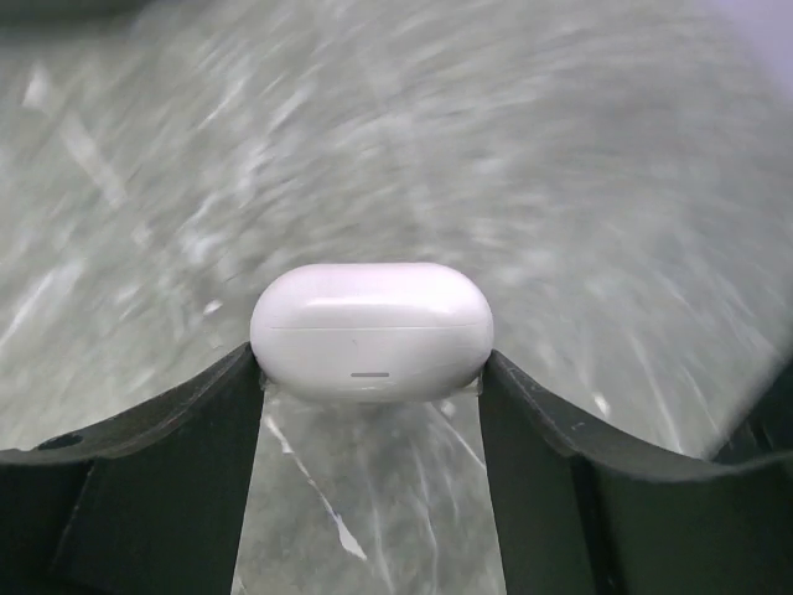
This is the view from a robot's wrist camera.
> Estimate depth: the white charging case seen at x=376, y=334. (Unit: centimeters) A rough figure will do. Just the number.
13
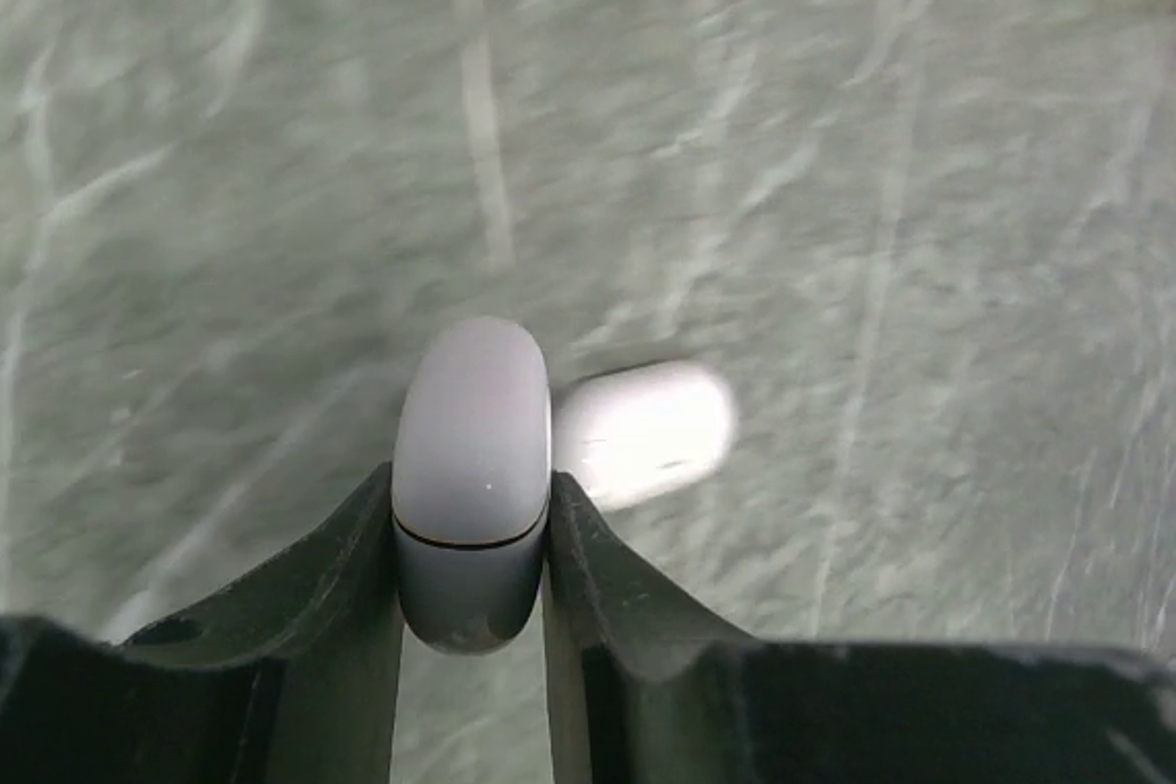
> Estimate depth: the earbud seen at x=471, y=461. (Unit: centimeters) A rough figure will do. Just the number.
11
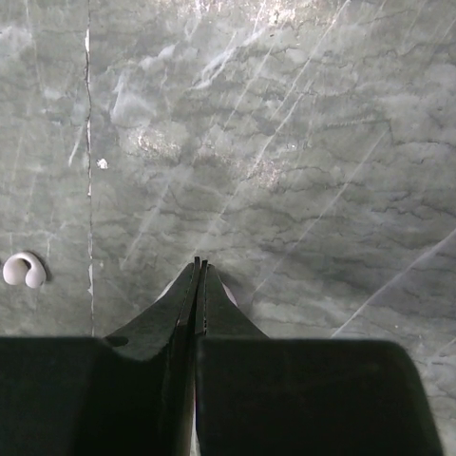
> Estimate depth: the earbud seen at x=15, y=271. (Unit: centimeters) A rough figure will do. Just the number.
24
